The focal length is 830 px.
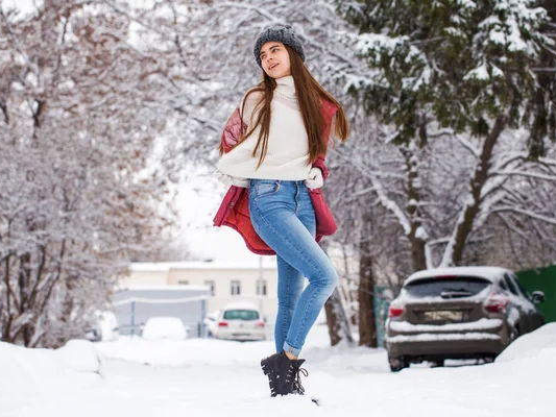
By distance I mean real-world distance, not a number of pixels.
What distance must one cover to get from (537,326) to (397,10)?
472 centimetres

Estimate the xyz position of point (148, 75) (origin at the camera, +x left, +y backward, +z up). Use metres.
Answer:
(2.57, -16.45, 2.64)

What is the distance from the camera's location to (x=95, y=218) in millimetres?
15468

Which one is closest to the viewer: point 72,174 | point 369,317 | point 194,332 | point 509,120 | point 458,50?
point 458,50

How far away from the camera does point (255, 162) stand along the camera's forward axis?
4247mm

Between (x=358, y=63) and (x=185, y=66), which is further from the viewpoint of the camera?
(x=185, y=66)

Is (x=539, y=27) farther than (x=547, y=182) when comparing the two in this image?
No

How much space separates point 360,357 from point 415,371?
729cm

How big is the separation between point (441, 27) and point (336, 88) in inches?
182

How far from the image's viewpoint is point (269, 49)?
437 cm

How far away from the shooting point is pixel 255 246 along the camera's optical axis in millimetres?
4458

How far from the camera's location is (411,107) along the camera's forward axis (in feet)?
36.9

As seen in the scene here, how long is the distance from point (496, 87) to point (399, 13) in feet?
5.61

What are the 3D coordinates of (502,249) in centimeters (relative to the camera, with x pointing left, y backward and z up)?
(-489, -1804, -90)

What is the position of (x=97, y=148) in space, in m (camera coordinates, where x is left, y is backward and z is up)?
(3.44, -15.80, 1.14)

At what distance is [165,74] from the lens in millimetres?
16276

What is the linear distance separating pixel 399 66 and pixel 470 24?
4.50ft

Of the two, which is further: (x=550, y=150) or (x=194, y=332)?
(x=194, y=332)

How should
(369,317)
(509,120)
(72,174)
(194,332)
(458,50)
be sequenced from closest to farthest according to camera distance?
(458,50) → (509,120) → (72,174) → (369,317) → (194,332)

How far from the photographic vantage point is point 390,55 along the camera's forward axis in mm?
10658

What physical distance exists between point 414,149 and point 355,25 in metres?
4.74

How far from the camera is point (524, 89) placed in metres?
10.7

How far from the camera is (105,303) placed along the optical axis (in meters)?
18.9
